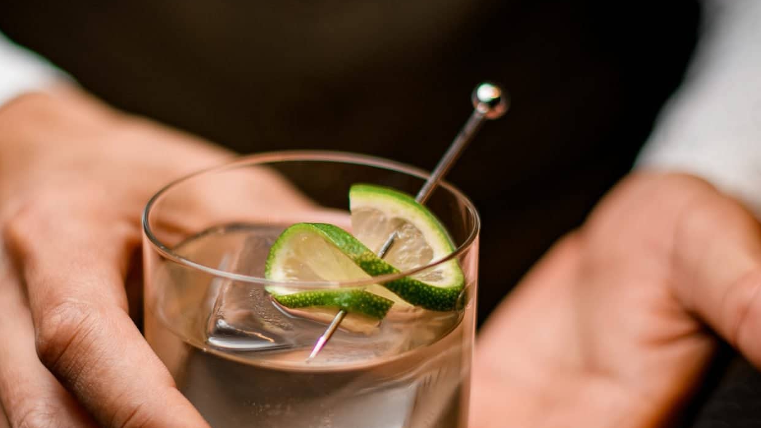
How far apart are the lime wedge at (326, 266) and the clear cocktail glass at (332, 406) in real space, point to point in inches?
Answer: 1.4
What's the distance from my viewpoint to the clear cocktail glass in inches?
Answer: 13.7
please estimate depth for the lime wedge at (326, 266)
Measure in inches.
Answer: 13.4
